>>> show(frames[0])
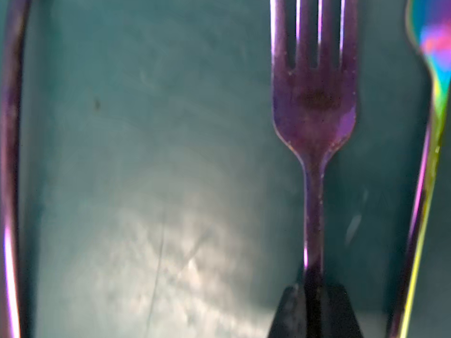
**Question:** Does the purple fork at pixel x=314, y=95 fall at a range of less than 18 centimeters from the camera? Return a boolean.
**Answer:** true

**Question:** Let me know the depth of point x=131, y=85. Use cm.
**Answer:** roughly 10.0 centimeters

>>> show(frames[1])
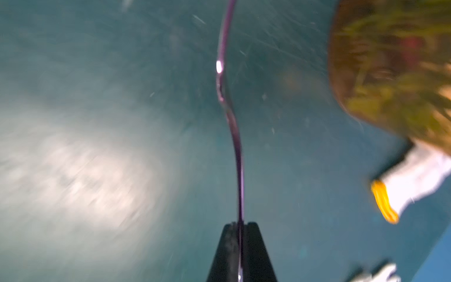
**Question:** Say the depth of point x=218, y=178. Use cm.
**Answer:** roughly 16.0 centimeters

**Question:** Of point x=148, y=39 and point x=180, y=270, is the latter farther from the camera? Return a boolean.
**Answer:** true

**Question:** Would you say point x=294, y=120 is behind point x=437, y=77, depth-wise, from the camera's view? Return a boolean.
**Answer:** true

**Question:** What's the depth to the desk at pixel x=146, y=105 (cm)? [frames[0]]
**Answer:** roughly 10.0 centimeters

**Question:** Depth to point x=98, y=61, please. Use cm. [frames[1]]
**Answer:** roughly 11.0 centimeters

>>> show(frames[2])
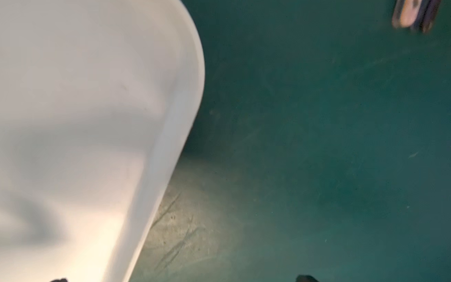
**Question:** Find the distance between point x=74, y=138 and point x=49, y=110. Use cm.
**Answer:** roughly 1.5 centimeters

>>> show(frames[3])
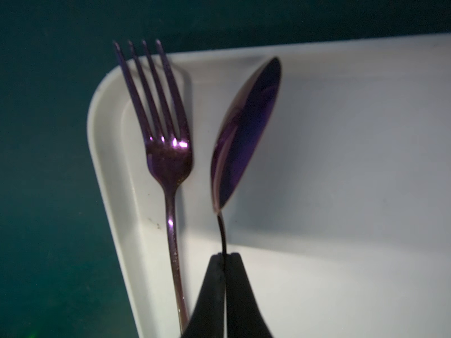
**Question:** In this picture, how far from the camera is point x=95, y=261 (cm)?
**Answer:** roughly 13.3 centimeters

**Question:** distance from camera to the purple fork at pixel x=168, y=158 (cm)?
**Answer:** roughly 9.0 centimeters

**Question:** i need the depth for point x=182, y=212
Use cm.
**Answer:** roughly 10.8 centimeters

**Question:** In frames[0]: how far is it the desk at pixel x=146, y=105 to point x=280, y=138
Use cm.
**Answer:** roughly 4.1 centimeters

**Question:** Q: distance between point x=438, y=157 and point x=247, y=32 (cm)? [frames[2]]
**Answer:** roughly 23.5 centimeters

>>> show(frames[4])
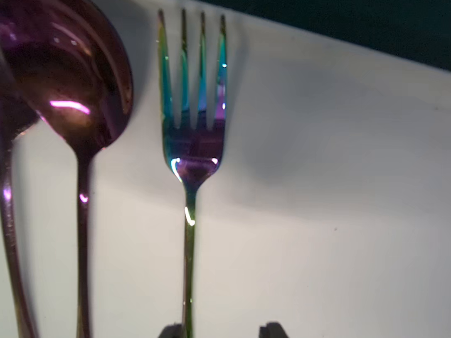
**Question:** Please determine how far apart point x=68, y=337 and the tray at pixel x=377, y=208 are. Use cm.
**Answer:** roughly 18.1 centimeters

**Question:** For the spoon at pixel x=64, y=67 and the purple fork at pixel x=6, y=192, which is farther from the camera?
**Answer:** the purple fork

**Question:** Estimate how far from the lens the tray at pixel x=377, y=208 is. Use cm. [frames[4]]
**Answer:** roughly 13.0 centimeters

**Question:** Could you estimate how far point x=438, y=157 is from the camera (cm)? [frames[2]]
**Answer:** roughly 25.7 centimeters

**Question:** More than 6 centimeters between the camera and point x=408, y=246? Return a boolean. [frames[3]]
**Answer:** true

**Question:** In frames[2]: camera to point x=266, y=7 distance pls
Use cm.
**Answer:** roughly 13.1 centimeters

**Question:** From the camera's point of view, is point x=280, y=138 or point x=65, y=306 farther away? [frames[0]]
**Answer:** point x=65, y=306

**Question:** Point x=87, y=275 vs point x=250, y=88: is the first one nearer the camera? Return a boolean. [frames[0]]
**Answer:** false

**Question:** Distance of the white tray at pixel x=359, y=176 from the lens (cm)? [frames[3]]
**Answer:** roughly 8.8 centimeters

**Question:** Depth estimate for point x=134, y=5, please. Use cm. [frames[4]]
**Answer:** roughly 9.3 centimeters

